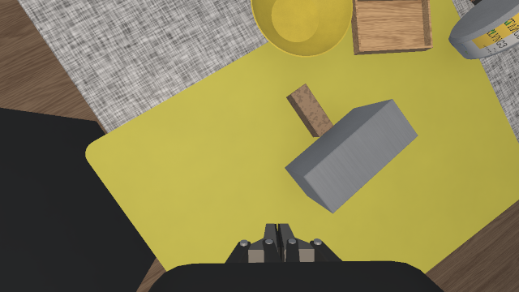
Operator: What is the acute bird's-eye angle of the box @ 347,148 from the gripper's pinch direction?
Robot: 38°
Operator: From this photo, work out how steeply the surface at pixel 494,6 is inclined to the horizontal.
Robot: 90°
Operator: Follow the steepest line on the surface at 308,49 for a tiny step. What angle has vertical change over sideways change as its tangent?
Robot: 46°
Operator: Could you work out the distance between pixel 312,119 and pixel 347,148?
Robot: 5.5 cm
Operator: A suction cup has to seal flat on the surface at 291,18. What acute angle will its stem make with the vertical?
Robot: 0°
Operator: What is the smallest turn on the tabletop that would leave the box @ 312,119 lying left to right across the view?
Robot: 54°
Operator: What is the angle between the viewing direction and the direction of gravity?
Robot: 9°
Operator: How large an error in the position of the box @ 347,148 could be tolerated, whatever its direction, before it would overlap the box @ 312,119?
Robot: 0.4 cm
